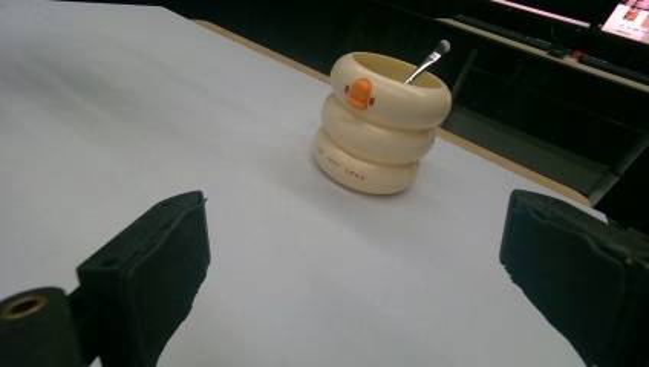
<question>How far back from the lens is the cup at pixel (381, 123), in inches? Just the number.</question>
<answer>9.9</answer>
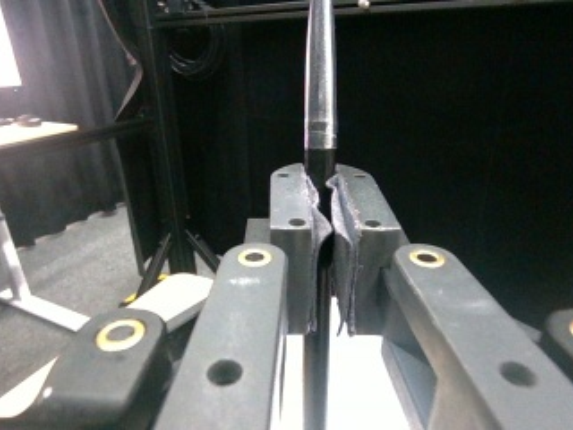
<question>How far back from the lens is the black pen at pixel (319, 81), in inches? Just the number.</question>
<answer>4.3</answer>
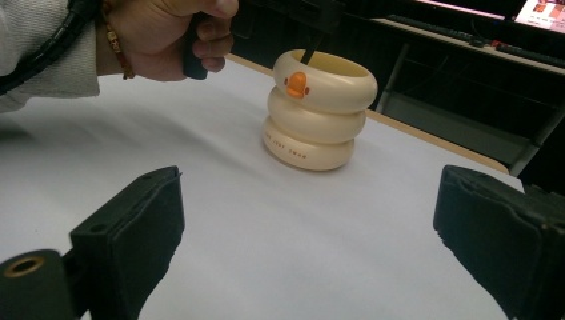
<question>How far back from the lens is the spot at pixel (39, 60), in inches? Just the number.</question>
<answer>7.8</answer>
